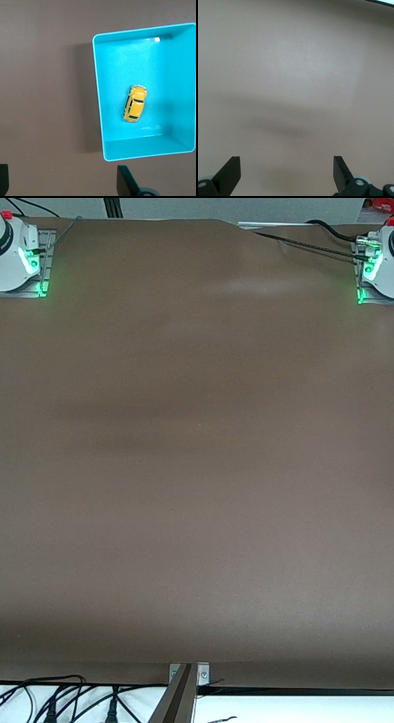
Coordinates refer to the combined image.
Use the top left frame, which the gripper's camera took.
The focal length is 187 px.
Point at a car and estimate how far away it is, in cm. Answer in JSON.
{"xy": [135, 110], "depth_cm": 52.7}
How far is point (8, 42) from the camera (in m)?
0.523
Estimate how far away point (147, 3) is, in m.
0.500
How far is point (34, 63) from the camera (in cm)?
53.4
